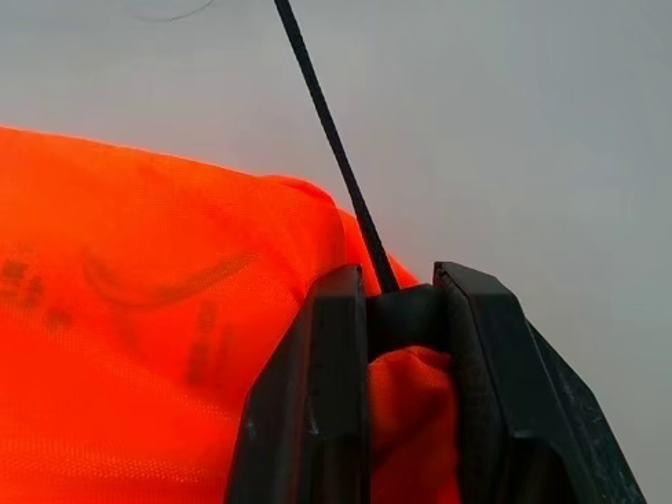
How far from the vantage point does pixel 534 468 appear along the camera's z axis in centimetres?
6.1

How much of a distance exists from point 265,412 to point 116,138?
0.100 meters

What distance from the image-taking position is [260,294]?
0.105m

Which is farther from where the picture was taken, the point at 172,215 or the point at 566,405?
the point at 172,215

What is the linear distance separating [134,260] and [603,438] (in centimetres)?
9.3

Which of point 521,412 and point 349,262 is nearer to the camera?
point 521,412

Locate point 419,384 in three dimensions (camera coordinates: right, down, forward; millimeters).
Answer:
(12, 20, 80)

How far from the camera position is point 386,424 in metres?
0.080

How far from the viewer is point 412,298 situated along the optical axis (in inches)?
3.40

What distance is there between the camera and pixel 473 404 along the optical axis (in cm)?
7.0

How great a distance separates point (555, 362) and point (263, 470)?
3.8cm

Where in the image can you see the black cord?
(309, 75)

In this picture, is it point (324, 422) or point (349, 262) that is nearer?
point (324, 422)

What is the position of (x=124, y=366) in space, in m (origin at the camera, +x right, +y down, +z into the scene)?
(-0.039, 0.021, 0.103)

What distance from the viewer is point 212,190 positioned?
118mm

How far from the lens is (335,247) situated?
0.342 feet

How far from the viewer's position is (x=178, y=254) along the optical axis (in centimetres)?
11.4
